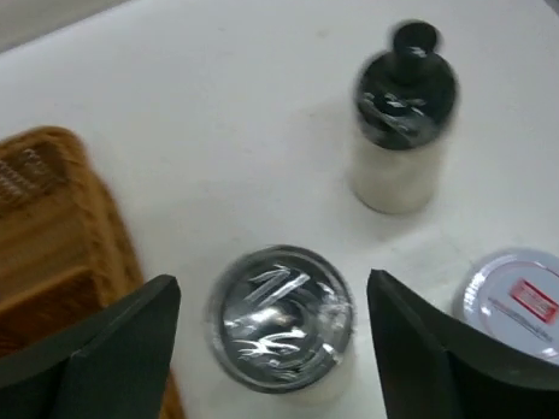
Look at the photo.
Find which of the surface at 118,40 and the surface at 340,290 lies farther from the camera. Tell me briefly. -> The surface at 118,40 is the farther one.
Find the distance between the surface at 235,69 and the camera. Round it. Tell me briefly. -> Maybe 0.43m.
which one is more distant the surface at 318,347 or the surface at 511,39
Tell me briefly. -> The surface at 511,39 is deeper.
What's the camera depth reading for the surface at 427,278? Round it. Tell me briefly. -> It's roughly 0.32m from the lens.
Between the surface at 333,293 and the surface at 511,39, how far is it? Round it. Tell me briefly. -> Roughly 0.32m.
how far the surface at 235,69 from the surface at 427,278
Round it. Tell me briefly. -> My estimate is 0.25m.
